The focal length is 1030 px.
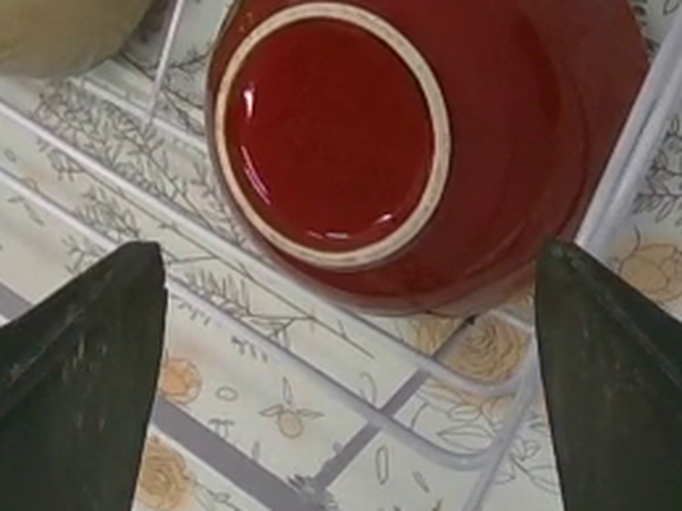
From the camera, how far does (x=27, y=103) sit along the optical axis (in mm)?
378

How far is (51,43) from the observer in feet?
0.951

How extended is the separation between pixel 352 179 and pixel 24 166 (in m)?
0.200

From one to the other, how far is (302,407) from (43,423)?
25.7cm

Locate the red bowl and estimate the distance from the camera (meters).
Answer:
(397, 108), 0.217 meters

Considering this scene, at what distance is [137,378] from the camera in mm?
133

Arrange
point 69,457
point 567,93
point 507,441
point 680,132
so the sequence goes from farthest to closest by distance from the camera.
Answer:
point 680,132 > point 567,93 > point 507,441 > point 69,457

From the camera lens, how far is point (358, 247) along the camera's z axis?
0.229m

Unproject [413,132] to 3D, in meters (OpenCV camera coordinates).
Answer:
(0.015, -0.026, 0.217)

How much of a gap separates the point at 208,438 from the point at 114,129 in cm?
16.8

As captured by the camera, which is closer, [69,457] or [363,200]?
[69,457]

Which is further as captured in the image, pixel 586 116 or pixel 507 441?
pixel 586 116

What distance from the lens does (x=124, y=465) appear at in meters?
0.128

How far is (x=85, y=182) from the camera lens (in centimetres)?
37.3

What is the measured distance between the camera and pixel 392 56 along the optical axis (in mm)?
215

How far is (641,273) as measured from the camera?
286 mm

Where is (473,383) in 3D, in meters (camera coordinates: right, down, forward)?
(0.032, 0.030, 0.254)

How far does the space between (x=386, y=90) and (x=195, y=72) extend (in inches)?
5.47
